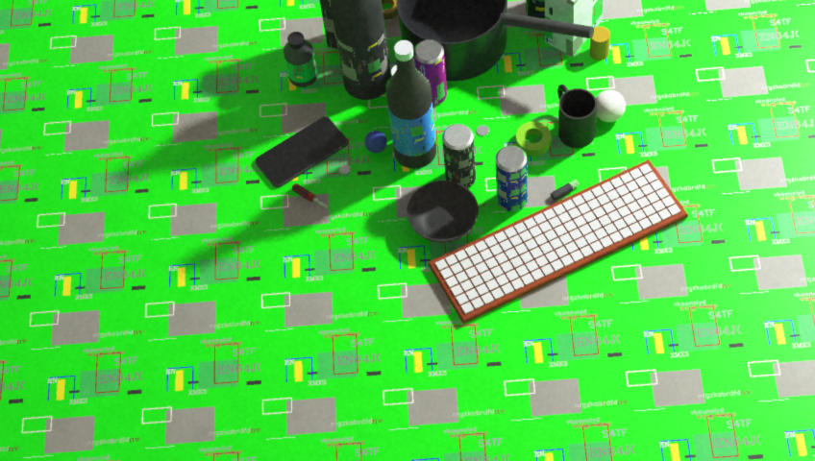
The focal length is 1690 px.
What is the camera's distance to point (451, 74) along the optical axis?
3064 millimetres

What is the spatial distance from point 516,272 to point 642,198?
26.0 centimetres

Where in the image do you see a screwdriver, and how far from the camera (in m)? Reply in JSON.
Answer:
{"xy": [308, 195], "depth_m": 2.956}

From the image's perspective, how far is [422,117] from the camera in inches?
112.83

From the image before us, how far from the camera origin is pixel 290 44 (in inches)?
118.65

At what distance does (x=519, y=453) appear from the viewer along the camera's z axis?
269.1 centimetres

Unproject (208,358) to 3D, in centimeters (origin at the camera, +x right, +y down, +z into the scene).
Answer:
(-33.3, 21.4, 281.8)

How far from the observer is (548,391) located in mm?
2745

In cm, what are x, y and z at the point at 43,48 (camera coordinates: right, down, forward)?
(-68.7, -34.4, 318.7)

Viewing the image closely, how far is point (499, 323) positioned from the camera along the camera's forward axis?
2816 millimetres

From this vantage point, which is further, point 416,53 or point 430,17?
point 430,17

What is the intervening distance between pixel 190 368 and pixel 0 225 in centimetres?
46.5

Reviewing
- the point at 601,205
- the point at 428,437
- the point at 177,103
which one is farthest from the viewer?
the point at 177,103

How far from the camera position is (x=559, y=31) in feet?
9.731

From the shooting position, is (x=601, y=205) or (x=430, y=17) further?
(x=430, y=17)

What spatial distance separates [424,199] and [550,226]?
0.737ft

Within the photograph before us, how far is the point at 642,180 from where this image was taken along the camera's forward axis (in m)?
2.924

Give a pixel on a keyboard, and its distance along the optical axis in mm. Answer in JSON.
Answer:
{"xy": [556, 241], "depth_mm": 2871}

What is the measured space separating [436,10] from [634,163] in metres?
0.498
